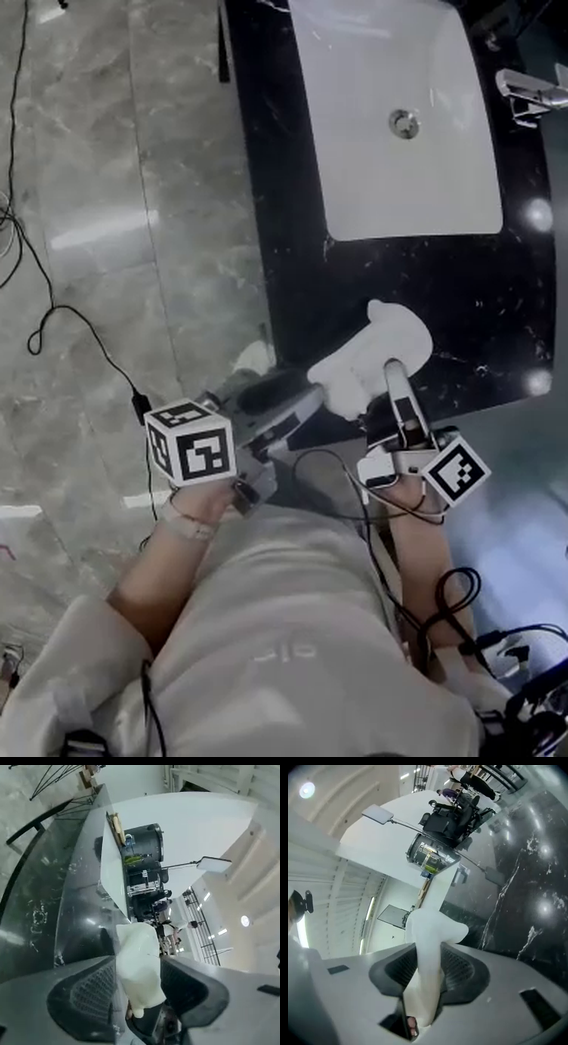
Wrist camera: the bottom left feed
Between the spot at pixel (123, 870) and the spot at pixel (129, 839), what's closest to the camera? -> The spot at pixel (123, 870)
The spot at pixel (146, 833) is how far from the camera? -> Around 148.0cm
Estimate the extra distance from the camera to the spot at pixel (131, 844) compared with the spot at pixel (142, 890). -> Around 17.7cm
How far is the spot at pixel (129, 839) from the spot at pixel (131, 844)? -> Around 4.3cm
How far into the scene is the spot at pixel (145, 833), counting from the camera? -> Around 148.1cm
how far between the spot at pixel (161, 875) and the spot at pixel (146, 833) -> Around 99.2cm
How far away does the spot at pixel (161, 875) sit from the point where this was shot? -> Around 231.2cm
